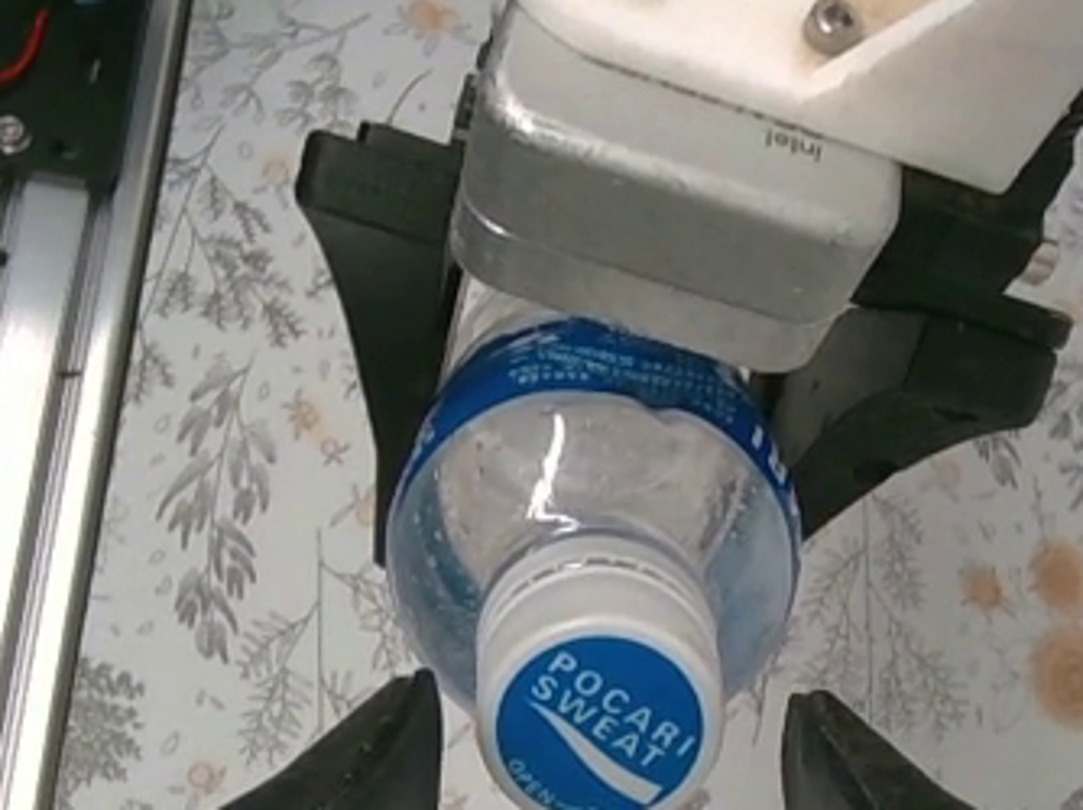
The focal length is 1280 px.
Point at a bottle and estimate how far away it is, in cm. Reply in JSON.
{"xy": [595, 516], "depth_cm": 17.3}
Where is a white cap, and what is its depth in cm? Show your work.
Position in the image: (601, 711)
Edge pixels: (478, 683), (721, 683)
Apparent span = 721 - 478 = 243 px
Actual span ~ 2.8 cm
Distance from the camera = focal length * actual span / apparent span = 1280 * 2.8 / 243 = 14.7 cm
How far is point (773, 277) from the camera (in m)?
0.126
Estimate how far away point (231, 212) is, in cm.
47.3
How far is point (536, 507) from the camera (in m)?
0.175
